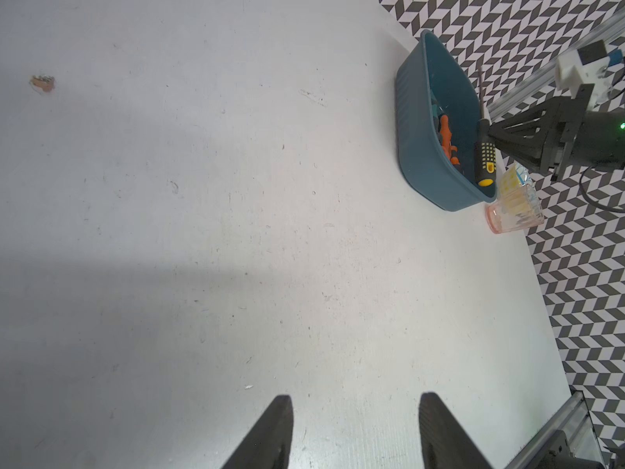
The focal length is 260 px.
more distant: point (x=139, y=184) or the black-and-yellow dotted handle near (x=484, y=162): The black-and-yellow dotted handle near (x=484, y=162).
point (x=254, y=307) camera range: 7.6 inches.
camera range to point (x=450, y=446): 2.3 inches.
point (x=65, y=16) vs point (x=250, y=25) nearer camera: Point (x=65, y=16).
